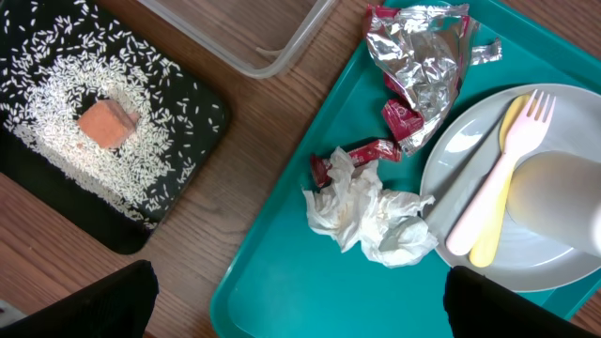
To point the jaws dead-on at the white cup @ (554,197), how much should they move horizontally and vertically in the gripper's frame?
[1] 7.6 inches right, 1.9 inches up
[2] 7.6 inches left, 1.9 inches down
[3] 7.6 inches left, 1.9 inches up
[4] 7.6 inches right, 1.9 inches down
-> 4
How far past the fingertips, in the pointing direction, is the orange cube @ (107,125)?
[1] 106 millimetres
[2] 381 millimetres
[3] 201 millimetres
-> 3
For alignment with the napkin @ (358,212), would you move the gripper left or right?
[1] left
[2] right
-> 2
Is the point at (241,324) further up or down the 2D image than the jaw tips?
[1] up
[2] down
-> 2
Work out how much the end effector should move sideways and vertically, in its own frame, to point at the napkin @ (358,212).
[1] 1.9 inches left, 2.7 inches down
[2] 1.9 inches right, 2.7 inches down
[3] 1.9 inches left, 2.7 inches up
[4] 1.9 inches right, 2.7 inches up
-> 2
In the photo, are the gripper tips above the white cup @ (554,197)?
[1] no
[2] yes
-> 1
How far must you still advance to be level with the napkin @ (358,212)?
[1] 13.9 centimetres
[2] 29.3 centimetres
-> 1
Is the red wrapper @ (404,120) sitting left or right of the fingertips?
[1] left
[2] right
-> 2
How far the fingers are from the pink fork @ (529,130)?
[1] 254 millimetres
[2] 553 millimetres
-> 1
